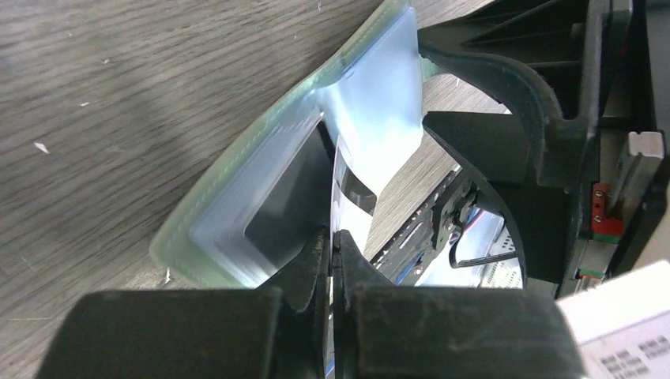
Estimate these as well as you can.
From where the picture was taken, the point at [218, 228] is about 12.4 cm away.
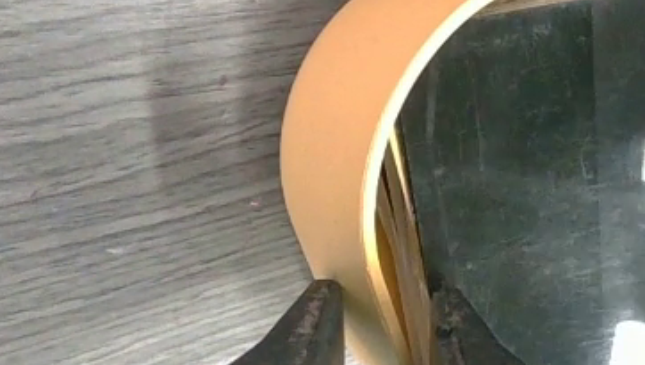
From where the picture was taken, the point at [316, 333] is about 11.0 cm away.
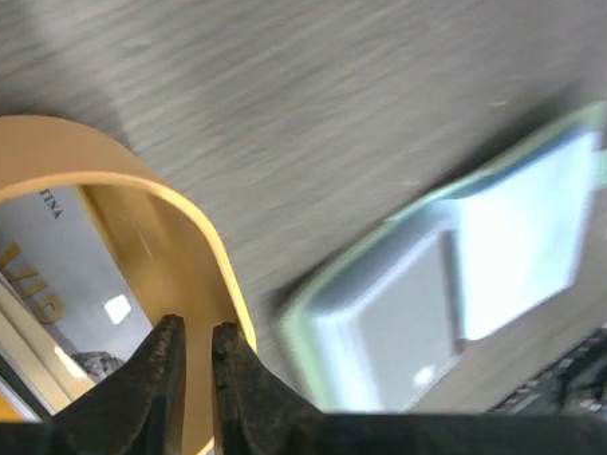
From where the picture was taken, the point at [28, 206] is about 13.6 cm away.
